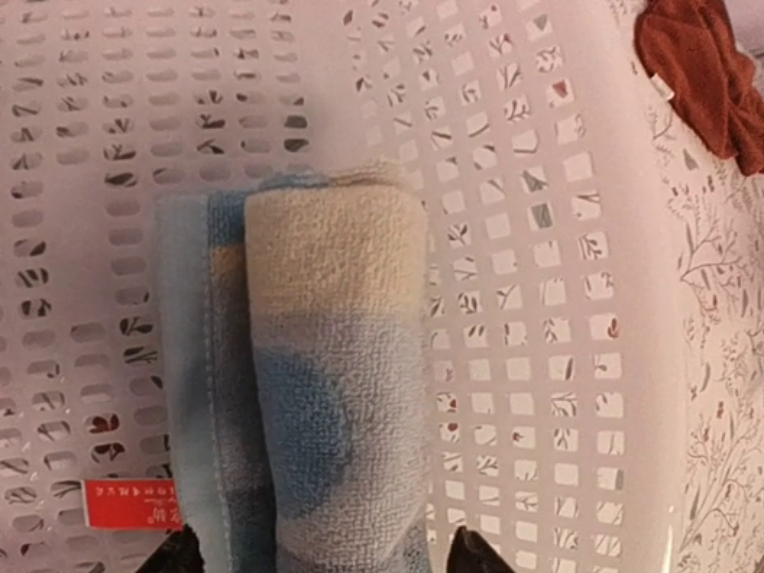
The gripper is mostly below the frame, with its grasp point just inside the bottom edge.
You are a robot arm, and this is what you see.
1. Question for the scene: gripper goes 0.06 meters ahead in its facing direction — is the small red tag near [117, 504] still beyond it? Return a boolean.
False
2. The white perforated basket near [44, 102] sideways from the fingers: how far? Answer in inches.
Left 3.8 inches
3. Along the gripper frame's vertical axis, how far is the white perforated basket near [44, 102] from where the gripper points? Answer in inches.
Up 3.5 inches
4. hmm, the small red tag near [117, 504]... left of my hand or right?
Left
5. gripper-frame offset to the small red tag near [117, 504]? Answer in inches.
Left 2.6 inches, down 1.2 inches, forward 1.4 inches
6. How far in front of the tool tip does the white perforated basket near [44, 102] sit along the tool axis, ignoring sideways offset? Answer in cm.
9.4 centimeters
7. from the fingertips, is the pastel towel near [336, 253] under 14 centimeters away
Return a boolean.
True
